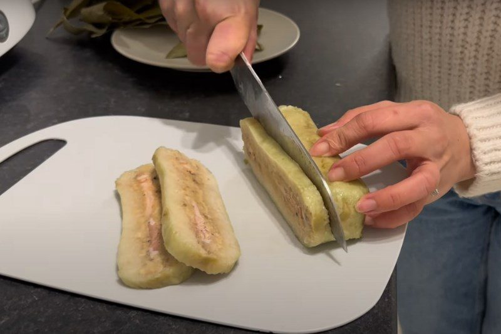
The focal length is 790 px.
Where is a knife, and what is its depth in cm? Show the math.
Position in the image: (282, 135)
Endpoints: (235, 60), (346, 252)
Span in pixels = sqrt((346 - 235)^2 + (252 - 60)^2) = 222 px
True span: about 18.0 cm
Depth = focal length * true span / span in pixels = 790 * 18.0 / 222 = 64.1 cm
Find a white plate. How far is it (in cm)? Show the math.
Position in the image: (166, 40)
Endpoints: (115, 47), (297, 34)
Span in pixels = sqrt((297 - 115)^2 + (47 - 34)^2) = 182 px
True span: about 20.5 cm
Depth = focal length * true span / span in pixels = 790 * 20.5 / 182 = 89.0 cm
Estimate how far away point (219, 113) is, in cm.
78.2
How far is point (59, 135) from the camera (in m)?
0.72
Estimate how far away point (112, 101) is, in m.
0.81
